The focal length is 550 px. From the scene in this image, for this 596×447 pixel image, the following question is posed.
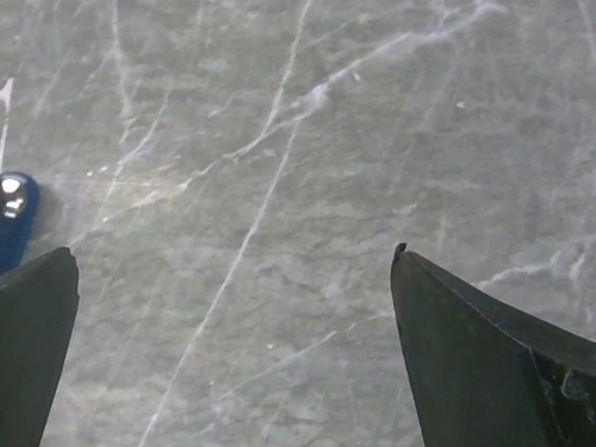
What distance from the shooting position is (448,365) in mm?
111

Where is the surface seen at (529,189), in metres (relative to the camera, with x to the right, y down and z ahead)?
(0.162, -0.024, 0.398)

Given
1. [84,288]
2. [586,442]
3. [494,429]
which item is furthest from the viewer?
[84,288]

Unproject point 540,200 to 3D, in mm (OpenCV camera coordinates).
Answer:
(170, -17, 398)

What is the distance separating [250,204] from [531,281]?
0.663 ft

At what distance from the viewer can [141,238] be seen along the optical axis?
0.388 meters

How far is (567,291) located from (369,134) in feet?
0.570

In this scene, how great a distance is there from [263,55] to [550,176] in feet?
0.728

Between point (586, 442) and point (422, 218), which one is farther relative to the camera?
point (422, 218)

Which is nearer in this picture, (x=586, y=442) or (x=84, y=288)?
(x=586, y=442)

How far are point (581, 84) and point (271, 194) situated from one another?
235 mm

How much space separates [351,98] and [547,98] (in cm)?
14.0

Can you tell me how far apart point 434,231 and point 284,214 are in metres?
0.106

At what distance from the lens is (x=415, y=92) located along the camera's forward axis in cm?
39.8

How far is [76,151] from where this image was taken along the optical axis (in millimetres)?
389

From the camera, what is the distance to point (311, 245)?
1.284 feet

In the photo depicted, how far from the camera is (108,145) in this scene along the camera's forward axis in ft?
1.280

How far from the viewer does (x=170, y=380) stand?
384 millimetres

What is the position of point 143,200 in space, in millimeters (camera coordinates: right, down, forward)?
(-112, -17, 389)

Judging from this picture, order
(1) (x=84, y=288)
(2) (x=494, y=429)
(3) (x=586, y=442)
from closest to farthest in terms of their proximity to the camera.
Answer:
(3) (x=586, y=442), (2) (x=494, y=429), (1) (x=84, y=288)

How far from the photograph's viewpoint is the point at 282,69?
0.396 m

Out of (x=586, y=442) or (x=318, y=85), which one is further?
(x=318, y=85)

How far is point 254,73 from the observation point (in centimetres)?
39.5
